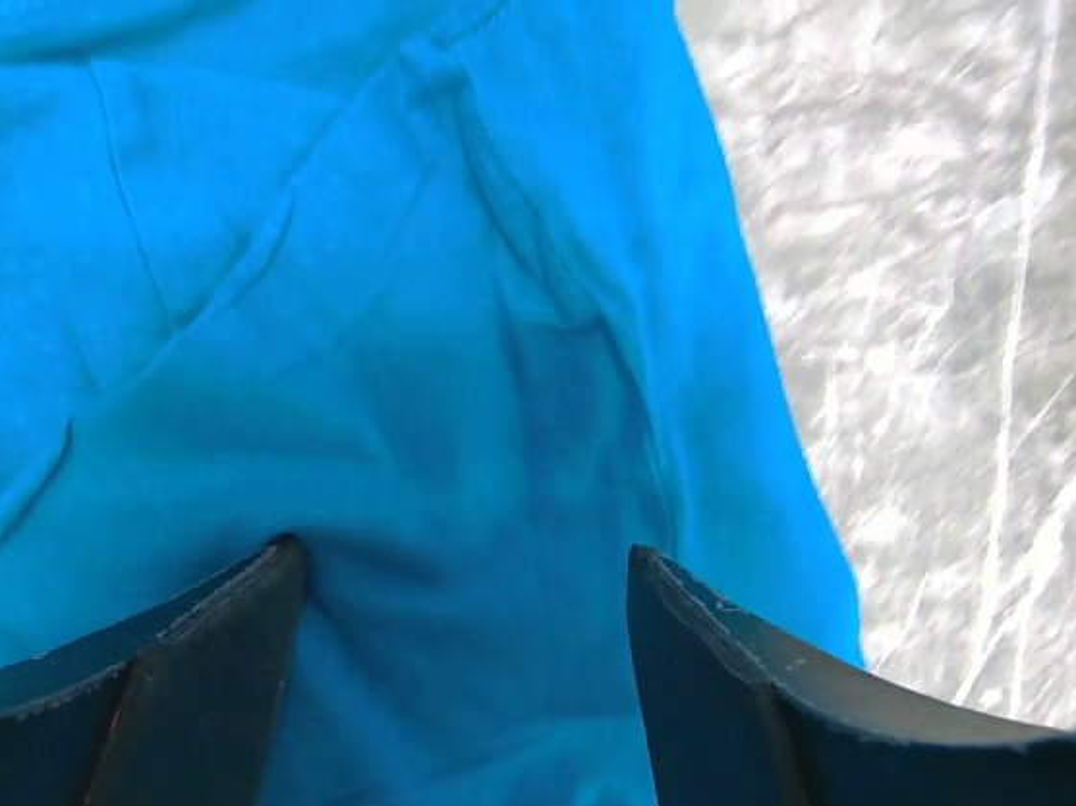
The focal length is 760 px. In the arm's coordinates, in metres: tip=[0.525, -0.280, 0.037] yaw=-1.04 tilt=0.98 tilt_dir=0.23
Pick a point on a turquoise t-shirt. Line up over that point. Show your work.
Turquoise t-shirt: at (379, 279)
Where the gripper would land: (442, 554)
Error right in the image ≈ -0.015 m
Error up in the image ≈ 0.057 m
Image right, in the arm's axes = (cos(yaw), sin(yaw)) = (cos(-1.04), sin(-1.04)) = (0.506, -0.862)
Image up, in the arm's axes = (-sin(yaw), cos(yaw)) = (0.862, 0.506)
Move = error right * image right + error up * image up = -0.015 * (0.506, -0.862) + 0.057 * (0.862, 0.506) = (0.042, 0.042) m
Target = tip + move = (0.525, -0.280) + (0.042, 0.042) = (0.567, -0.238) m
Length of the move = sqrt(0.042^2 + 0.042^2) = 0.059 m
Already lined up (within 0.02 m)? 0.059 >= 0.02, so no
